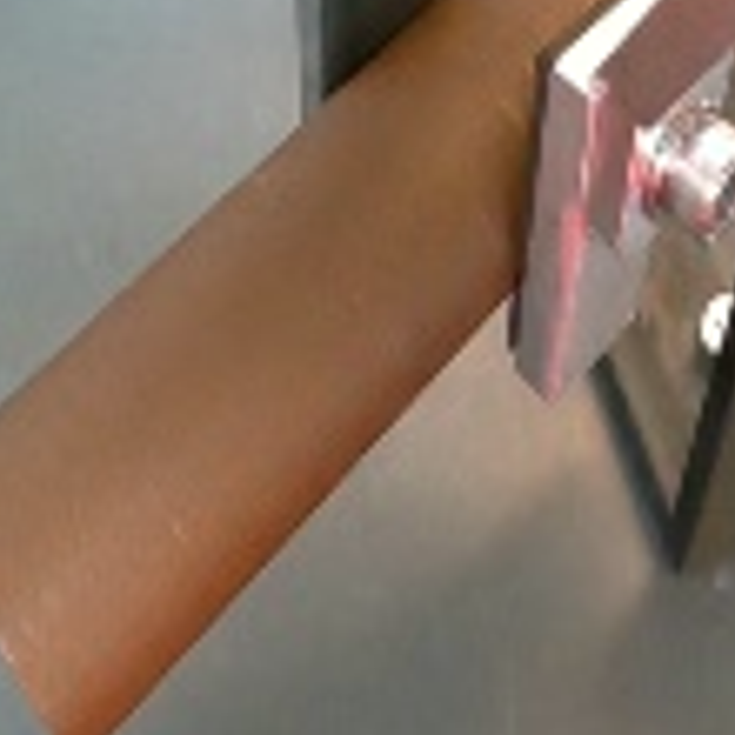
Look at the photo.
Of the point at (257, 43) and the rod near (337, 370), the one farther from the camera is the point at (257, 43).
Relative to the camera, the point at (551, 237) sits at a depth of 14 centimeters.
The Euclidean distance from the rod near (337, 370) to the point at (551, 237) measures 3 centimeters.
The point at (103, 531) and the point at (250, 43) sit about 17 centimeters from each other.
From the lens, the point at (150, 451) is about 12 centimeters away.
The range from the camera to the point at (704, 718) is 18 centimeters.
The camera sees the point at (250, 43) at a depth of 28 centimeters.
The estimated depth of the point at (497, 3) from the camera is 16 centimeters.
